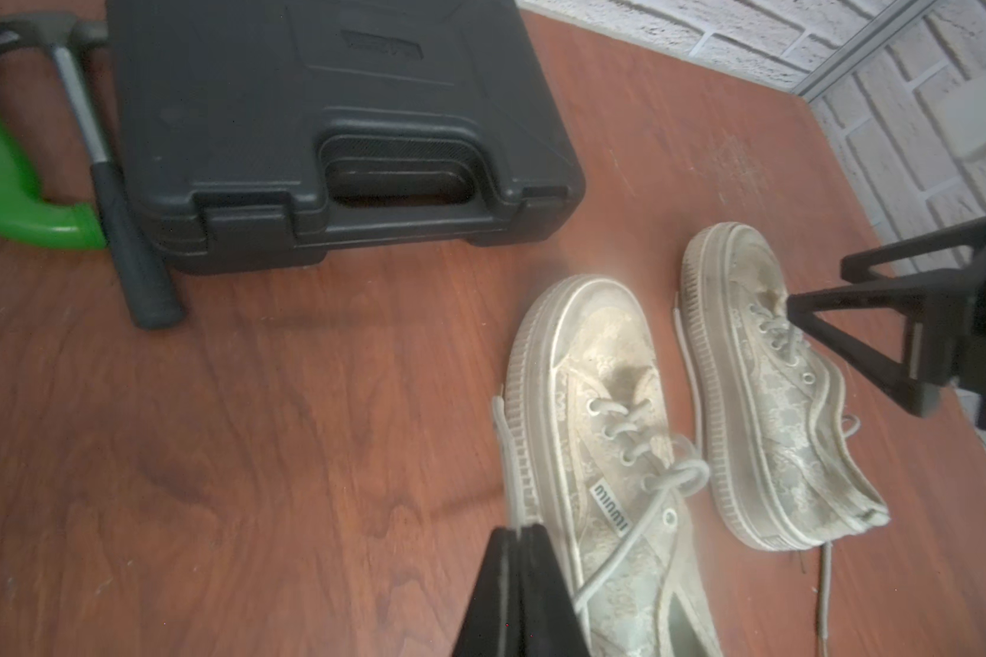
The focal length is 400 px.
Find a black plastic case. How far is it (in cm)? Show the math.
Location: (338, 109)
Opposite edges: (120, 114), (542, 74)
Span in pixels = sqrt((542 - 120)**2 + (114 - 74)**2) = 424 px
True span ~ 22.6 cm
Distance = focal length * true span / span in pixels = 400 * 22.6 / 424 = 21.3 cm
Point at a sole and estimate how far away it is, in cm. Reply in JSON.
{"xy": [744, 495], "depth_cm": 28.0}
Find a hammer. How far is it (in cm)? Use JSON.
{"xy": [54, 32], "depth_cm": 20.1}
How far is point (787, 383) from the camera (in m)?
0.29
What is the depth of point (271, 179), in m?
0.17
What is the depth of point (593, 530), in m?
0.19
